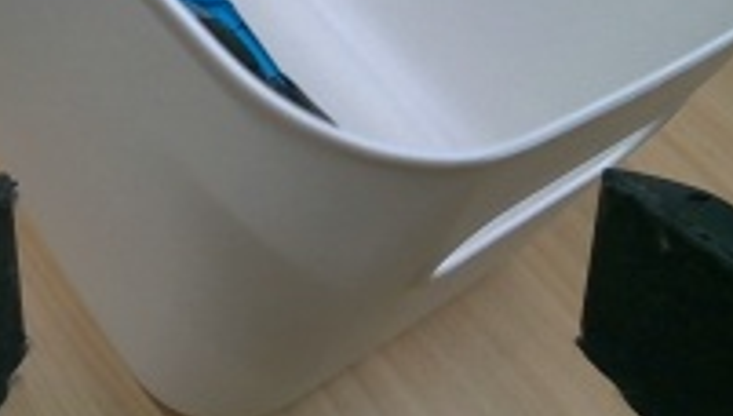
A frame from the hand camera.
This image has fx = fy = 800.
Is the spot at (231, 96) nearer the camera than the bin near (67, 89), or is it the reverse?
spot at (231, 96)

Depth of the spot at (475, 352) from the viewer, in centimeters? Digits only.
28.9

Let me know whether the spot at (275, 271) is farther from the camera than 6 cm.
Yes.

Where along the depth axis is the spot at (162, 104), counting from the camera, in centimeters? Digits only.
13.5

